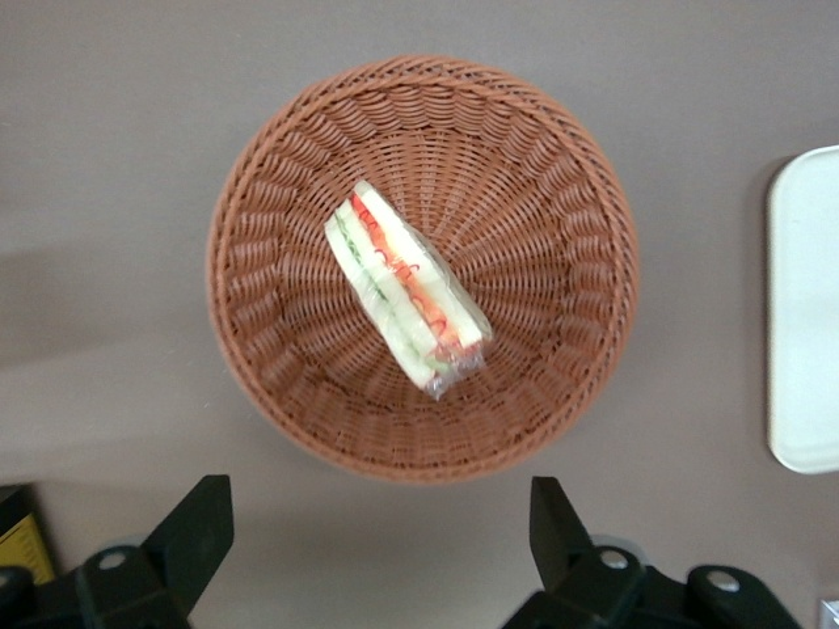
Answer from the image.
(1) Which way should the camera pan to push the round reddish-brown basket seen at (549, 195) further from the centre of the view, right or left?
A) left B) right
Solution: A) left
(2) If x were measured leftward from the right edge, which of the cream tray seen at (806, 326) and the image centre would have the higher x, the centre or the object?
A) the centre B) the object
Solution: A) the centre
